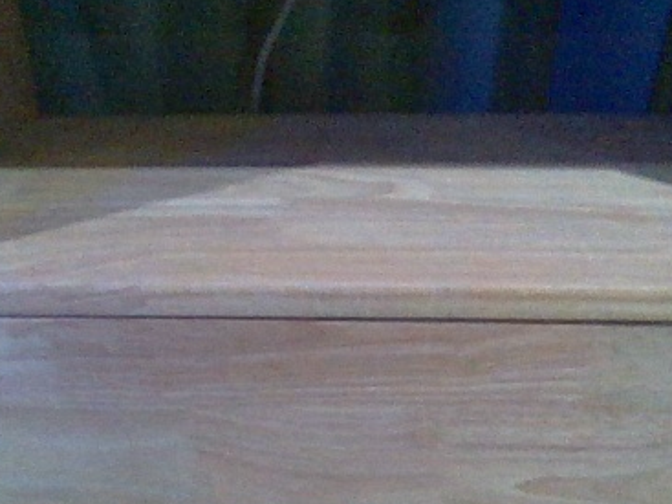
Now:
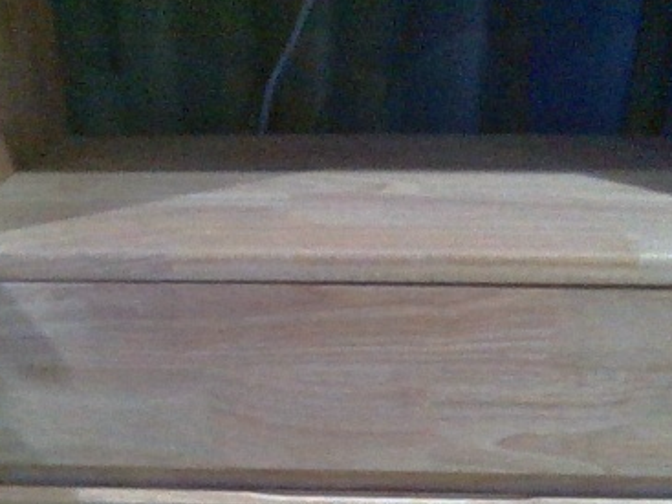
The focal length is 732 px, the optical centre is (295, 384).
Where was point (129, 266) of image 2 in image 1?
[97, 300]
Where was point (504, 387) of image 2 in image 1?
[528, 429]
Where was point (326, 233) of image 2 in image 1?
[326, 256]
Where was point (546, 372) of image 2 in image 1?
[577, 414]
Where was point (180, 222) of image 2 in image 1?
[157, 240]
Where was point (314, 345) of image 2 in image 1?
[312, 385]
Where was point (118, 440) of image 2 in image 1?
[93, 483]
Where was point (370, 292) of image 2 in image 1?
[377, 329]
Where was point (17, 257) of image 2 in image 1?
out of view
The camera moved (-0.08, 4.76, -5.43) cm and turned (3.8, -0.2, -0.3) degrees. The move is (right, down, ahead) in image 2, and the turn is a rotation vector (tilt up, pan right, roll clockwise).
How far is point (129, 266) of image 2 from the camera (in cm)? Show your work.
Match in image 1: (97, 300)
Lens distortion: small
Without the rotation = (97, 300) rotated by (-3.8, 0.2, 0.3) degrees = (101, 348)
Parallax in y = 348 - 266 = 82 px
Pixels from centre = 348 - 384 = -36 px
Depth = (focal length * move down - pixels from centre * move ahead) / parallax = (732 * 4.76 - (-36) * (-5.43)) / 82 = (3484.32 - 195.48) / 82 = 3288.84 / 82 = 40.1 cm
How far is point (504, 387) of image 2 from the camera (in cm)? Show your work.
Match in image 1: (528, 429)
Lens distortion: small
Without the rotation = (528, 429) rotated by (-3.8, 0.2, 0.3) degrees = (532, 479)
Parallax in y = 479 - 387 = 92 px
Pixels from centre = 479 - 384 = 95 px
Depth = (focal length * move down - pixels from centre * move ahead) / parallax = (732 * 4.76 - 95 * (-5.43)) / 92 = (3484.32 - (-515.85)) / 92 = 4000.17 / 92 = 43.5 cm
